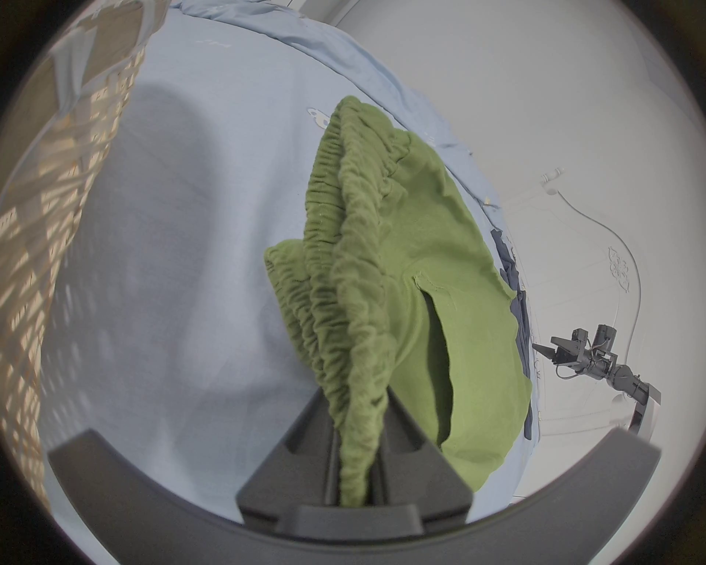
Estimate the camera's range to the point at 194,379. about 53 mm
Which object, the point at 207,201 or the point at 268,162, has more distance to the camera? the point at 268,162
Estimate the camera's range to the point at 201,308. about 62 mm
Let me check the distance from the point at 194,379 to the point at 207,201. about 79 mm
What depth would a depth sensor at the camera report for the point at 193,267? about 64 mm
